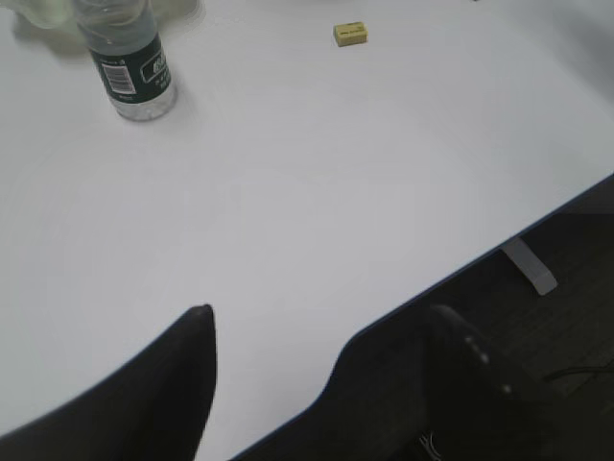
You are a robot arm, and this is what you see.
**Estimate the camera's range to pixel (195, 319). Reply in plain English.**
Roughly 10.7 cm from the viewpoint.

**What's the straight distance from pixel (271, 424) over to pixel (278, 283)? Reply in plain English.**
Roughly 9.5 cm in a straight line.

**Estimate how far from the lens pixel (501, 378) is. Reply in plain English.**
Estimated at 8.3 cm.

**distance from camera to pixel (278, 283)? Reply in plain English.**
35.2 cm, roughly.

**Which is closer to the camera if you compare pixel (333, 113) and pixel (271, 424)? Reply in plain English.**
It looks like pixel (271, 424) is nearer.

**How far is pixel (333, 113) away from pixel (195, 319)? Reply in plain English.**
Just about 36.2 cm.

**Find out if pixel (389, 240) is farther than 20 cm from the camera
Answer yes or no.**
Yes

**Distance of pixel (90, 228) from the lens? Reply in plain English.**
Close to 37.2 cm.

